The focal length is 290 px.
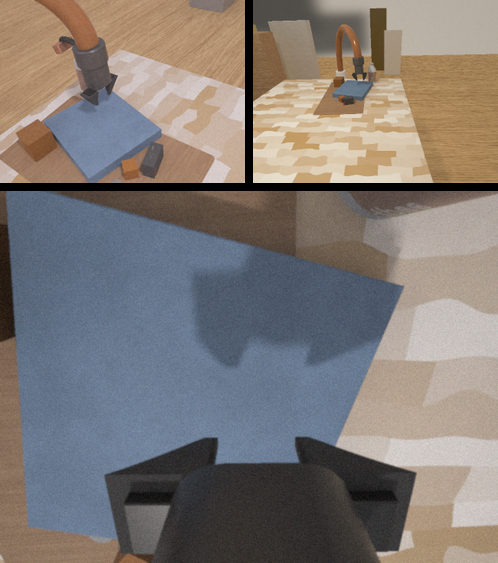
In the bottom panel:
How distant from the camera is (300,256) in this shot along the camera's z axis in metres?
0.18

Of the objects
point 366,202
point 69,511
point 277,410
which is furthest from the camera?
point 69,511

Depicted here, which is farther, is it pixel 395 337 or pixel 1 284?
pixel 395 337

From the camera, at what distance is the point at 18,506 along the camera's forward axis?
0.25 m

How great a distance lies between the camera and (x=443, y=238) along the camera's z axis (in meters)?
0.18

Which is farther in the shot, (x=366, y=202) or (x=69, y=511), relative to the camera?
(x=69, y=511)

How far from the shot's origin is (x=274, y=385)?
182mm

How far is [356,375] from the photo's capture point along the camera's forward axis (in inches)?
7.10

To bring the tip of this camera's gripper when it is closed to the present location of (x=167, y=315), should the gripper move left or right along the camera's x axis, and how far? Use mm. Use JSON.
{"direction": "left", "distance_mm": 49}

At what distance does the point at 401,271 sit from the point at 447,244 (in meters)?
0.03

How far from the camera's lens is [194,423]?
0.19 meters

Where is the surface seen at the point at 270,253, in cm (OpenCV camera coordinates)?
(1.1, -6.4, 15.2)

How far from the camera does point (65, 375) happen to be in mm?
176

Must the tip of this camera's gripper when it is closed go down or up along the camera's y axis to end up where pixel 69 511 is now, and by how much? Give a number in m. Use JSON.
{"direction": "down", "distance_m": 0.068}

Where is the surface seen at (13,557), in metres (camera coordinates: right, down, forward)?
(-0.222, 0.171, 0.277)

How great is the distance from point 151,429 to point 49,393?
0.06 meters

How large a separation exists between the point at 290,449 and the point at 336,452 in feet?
0.26

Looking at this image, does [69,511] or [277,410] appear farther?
[69,511]

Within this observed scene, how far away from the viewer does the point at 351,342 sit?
0.17m

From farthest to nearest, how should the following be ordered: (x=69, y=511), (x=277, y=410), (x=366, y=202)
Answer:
(x=69, y=511) → (x=277, y=410) → (x=366, y=202)

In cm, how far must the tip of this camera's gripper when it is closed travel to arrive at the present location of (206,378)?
5.3

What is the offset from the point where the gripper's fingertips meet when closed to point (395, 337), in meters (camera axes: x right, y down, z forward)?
(0.098, -0.059, 0.056)

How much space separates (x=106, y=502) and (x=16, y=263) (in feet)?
0.54

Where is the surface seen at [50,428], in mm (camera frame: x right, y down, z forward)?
(-128, 33, 190)

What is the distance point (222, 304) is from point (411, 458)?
0.666 ft

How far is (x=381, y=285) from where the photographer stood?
0.524 ft
